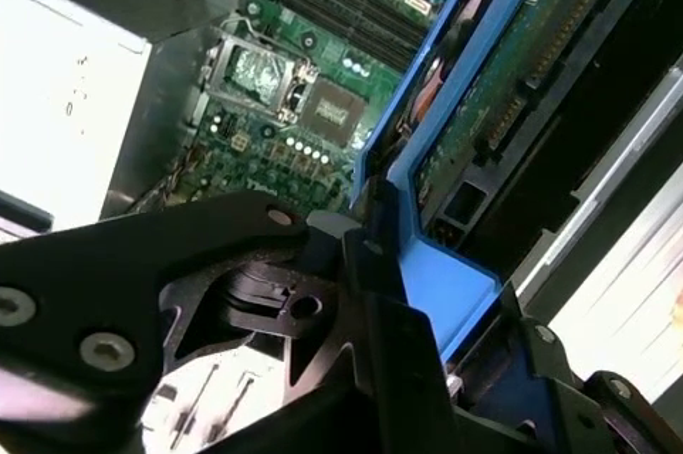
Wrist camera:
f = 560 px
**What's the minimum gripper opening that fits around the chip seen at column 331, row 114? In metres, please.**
approx. 0.04 m

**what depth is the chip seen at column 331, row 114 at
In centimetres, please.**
approx. 42 cm

